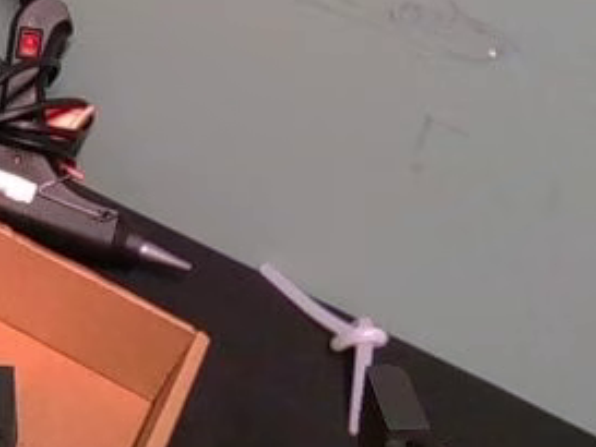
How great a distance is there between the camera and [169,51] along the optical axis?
1.317 feet

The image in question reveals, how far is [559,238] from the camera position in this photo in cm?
41.4

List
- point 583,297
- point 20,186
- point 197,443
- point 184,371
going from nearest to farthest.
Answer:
1. point 184,371
2. point 197,443
3. point 20,186
4. point 583,297

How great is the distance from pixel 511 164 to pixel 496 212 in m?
0.03

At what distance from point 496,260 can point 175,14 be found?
0.19 m

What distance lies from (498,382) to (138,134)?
8.59 inches

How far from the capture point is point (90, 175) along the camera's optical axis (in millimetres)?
440

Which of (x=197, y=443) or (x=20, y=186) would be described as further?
(x=20, y=186)

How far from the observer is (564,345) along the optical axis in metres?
0.44

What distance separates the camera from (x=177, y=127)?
419mm

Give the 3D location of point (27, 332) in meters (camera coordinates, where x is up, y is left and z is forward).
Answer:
(-0.044, 0.108, 0.337)

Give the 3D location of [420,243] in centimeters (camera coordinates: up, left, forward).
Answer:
(-0.8, -5.7, 42.7)

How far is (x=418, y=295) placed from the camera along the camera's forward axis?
0.44 meters

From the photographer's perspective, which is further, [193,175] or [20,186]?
[193,175]

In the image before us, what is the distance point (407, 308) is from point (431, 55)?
0.13 m

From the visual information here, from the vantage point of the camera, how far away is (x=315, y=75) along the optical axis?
396 millimetres

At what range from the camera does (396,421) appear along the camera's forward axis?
174mm

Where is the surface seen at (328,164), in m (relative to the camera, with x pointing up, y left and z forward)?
(0.029, -0.013, 0.415)

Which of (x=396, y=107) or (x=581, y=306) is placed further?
(x=581, y=306)

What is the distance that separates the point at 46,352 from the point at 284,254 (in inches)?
5.72

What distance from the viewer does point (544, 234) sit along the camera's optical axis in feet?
1.36

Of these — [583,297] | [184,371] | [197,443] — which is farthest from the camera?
[583,297]

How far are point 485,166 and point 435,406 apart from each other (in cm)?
11.4
